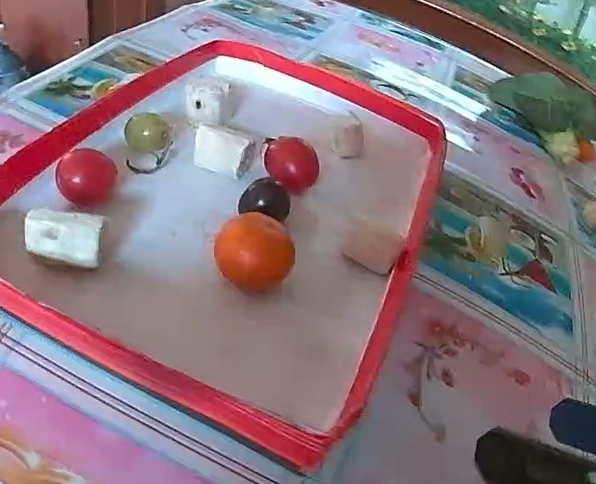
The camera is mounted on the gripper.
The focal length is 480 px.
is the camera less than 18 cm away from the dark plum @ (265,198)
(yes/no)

no

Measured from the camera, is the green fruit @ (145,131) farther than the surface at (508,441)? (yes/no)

yes

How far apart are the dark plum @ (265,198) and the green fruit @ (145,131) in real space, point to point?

8.8 cm

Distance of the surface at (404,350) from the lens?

22.0 cm

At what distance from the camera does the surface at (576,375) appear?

24.7 cm

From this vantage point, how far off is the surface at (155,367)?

15.0 cm

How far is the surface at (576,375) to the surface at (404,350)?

12.5 cm

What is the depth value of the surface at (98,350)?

15.2 cm

